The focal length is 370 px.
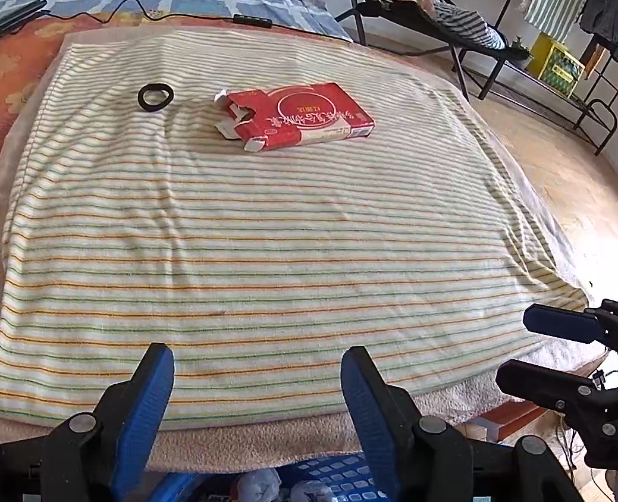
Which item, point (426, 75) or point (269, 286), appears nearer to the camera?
point (269, 286)

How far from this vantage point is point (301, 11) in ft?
2.429

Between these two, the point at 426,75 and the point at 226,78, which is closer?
the point at 226,78

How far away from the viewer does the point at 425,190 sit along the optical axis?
13.77 inches

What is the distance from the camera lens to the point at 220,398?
0.580 ft

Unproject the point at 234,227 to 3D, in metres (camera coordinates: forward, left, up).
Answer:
(0.248, 0.051, 0.016)

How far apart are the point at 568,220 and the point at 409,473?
152.9cm

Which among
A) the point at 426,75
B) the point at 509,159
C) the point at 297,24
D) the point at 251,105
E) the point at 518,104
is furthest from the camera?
the point at 518,104

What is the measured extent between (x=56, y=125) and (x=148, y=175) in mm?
117

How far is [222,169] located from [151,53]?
0.210 m

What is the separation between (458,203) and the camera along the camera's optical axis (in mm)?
359

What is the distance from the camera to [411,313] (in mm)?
256

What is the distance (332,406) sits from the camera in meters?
0.195

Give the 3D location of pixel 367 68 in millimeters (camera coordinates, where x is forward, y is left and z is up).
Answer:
(498, -95, 271)

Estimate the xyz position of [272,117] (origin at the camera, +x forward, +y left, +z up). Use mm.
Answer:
(304, 30, 116)

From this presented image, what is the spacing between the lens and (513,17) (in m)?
1.472

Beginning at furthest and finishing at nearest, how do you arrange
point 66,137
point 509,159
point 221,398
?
point 509,159 → point 66,137 → point 221,398

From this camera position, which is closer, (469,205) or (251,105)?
(251,105)

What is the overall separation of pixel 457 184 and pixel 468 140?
13.0 cm

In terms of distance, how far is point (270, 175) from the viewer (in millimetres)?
292

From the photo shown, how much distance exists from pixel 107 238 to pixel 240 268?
0.295 feet

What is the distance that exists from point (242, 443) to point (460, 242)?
0.826ft

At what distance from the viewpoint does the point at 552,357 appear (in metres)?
0.288
